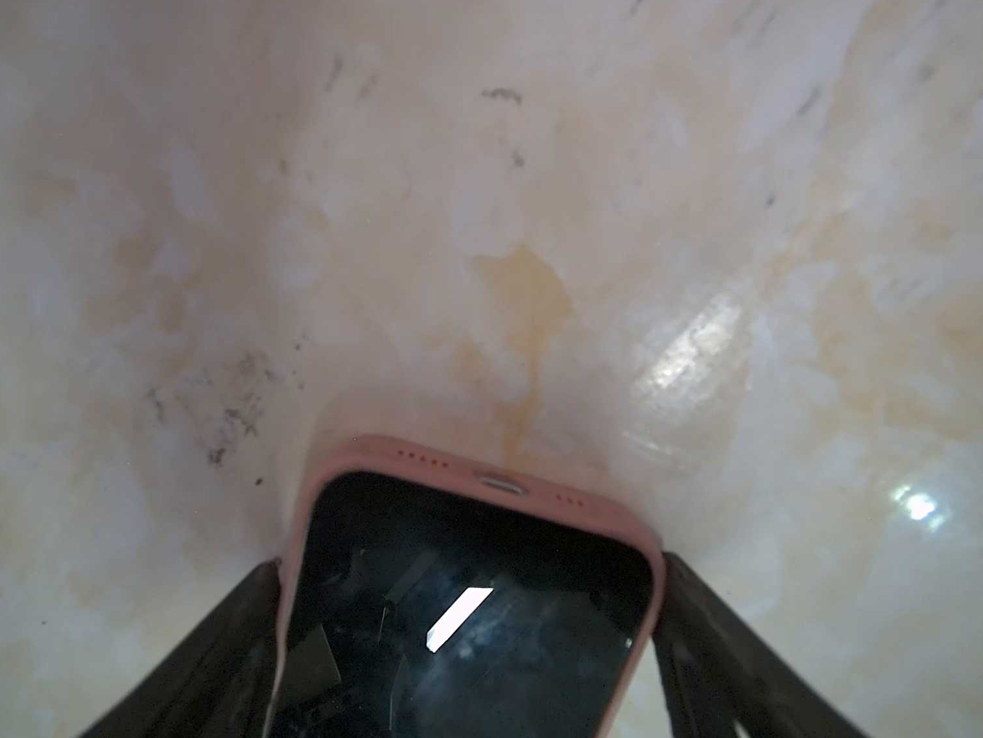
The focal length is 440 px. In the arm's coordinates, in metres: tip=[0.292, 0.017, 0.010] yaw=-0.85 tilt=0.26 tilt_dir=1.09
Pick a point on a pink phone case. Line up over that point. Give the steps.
Pink phone case: at (395, 457)
Going straight down, the gripper lands at: (460, 581)
Offset right in the picture ≈ -0.012 m
Offset up in the picture ≈ 0.030 m
Picture right, in the arm's axes = (cos(yaw), sin(yaw)) = (cos(-0.85), sin(-0.85)) = (0.660, -0.751)
Picture up, in the arm's axes = (-sin(yaw), cos(yaw)) = (0.751, 0.660)
Move = offset right × picture right + offset up × picture up = -0.012 × (0.660, -0.751) + 0.030 × (0.751, 0.660) = (0.015, 0.029) m
Target = tip + move = (0.292, 0.017) + (0.015, 0.029) = (0.307, 0.046) m
Length of the move = √(0.015² + 0.029²) = 0.033 m
Already lined up (within 0.02 m)? 0.033 ≥ 0.02, so no
